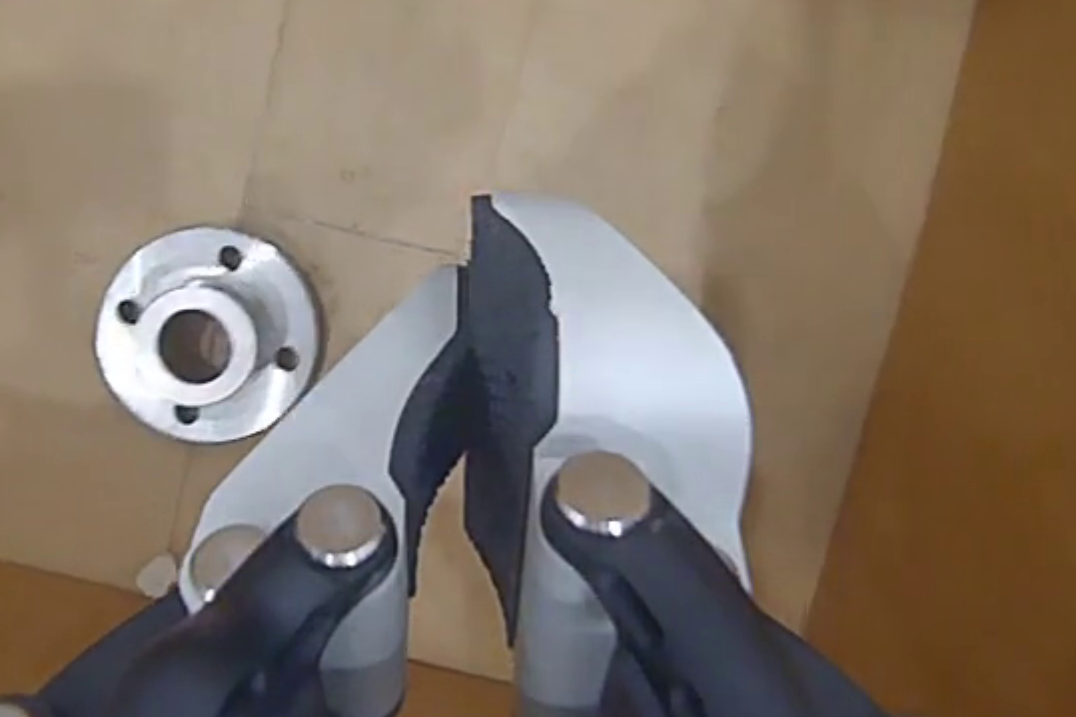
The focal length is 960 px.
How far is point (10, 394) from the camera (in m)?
0.255
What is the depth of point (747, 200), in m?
0.247
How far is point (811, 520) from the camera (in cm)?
25.4
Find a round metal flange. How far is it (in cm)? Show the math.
Position in the image: (204, 334)
Opposite edges: (94, 335), (320, 335)
Apparent span = 320 - 94 = 226 px
Real span: about 5.7 cm
Distance = focal length * real span / apparent span = 960 * 5.7 / 226 = 24.2 cm
